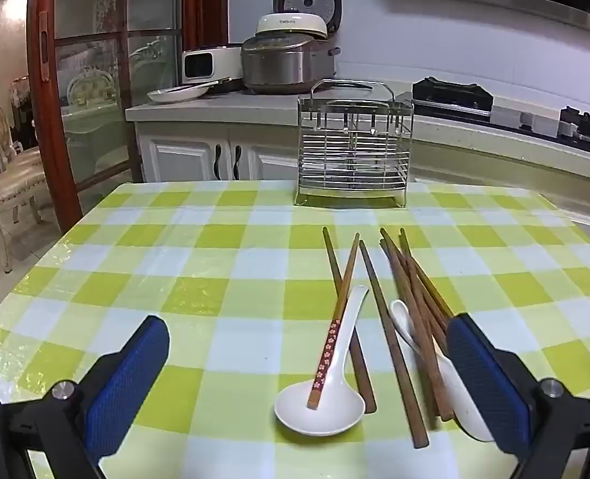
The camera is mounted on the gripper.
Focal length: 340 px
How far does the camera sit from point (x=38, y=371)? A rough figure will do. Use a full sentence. From the lens, point (x=38, y=371) is about 21 cm away.
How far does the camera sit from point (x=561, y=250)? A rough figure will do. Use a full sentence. From the lens, point (x=561, y=250) is about 36 cm away.
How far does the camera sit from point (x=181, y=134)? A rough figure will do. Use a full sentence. From the lens, point (x=181, y=134) is about 89 cm away.
